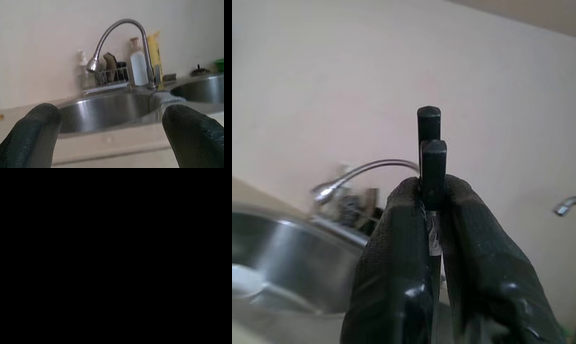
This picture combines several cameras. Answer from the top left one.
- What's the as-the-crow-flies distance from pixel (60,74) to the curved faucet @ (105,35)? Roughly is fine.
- 12 inches
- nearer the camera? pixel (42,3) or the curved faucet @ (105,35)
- the curved faucet @ (105,35)
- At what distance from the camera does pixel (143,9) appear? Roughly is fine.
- 32 inches
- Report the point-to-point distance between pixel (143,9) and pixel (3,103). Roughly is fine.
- 28 inches
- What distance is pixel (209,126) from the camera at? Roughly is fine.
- 3 inches
